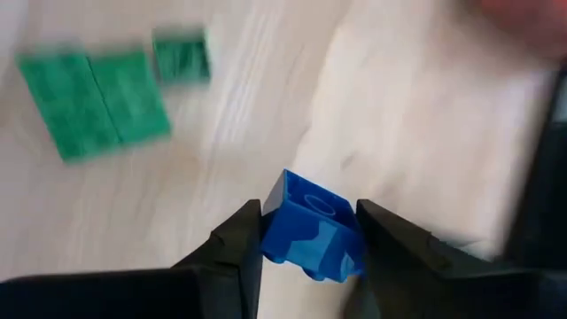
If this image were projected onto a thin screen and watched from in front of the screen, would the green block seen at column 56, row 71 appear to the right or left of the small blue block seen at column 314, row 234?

left

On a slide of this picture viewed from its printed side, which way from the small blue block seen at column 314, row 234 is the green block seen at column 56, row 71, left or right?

left

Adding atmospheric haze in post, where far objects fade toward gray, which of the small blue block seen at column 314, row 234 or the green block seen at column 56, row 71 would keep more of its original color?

the small blue block

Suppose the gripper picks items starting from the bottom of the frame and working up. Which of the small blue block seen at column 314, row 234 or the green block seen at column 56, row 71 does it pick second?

the green block

